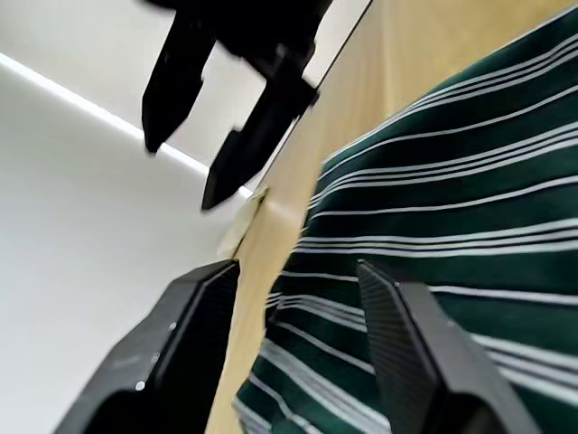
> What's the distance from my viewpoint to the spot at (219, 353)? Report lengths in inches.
Around 3.1 inches
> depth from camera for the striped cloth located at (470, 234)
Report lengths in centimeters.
Around 11.5 centimeters
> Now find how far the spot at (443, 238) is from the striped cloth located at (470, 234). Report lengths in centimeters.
Around 1.2 centimeters
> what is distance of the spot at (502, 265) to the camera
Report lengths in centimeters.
Around 9.5 centimeters
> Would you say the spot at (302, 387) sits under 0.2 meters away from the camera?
Yes
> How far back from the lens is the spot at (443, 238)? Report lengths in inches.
Around 5.0 inches
